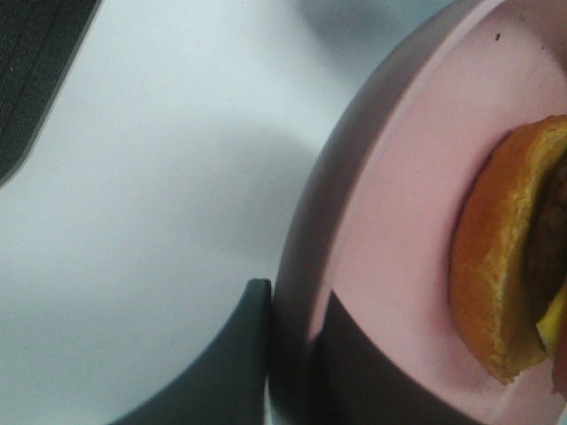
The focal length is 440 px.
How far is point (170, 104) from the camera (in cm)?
26.0
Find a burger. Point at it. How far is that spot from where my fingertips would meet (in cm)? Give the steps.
Where the fingertips would meet: pixel (284, 310), depth ≈ 12.0 cm
Burger: pixel (497, 266), depth ≈ 15.1 cm
Forward = object depth - fingertip depth = 15.1 - 12.0 = 3.1 cm
Right of the fingertips ≈ 7.2 cm
Down from the fingertips ≈ -0.7 cm
Straight-line distance = √(forward² + right² + down²) = √(3.1² + 7.2² + (-0.7)²) = 7.9 cm
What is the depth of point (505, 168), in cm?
15.8
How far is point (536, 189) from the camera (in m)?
0.152
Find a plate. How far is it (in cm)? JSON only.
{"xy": [399, 221], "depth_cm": 14.8}
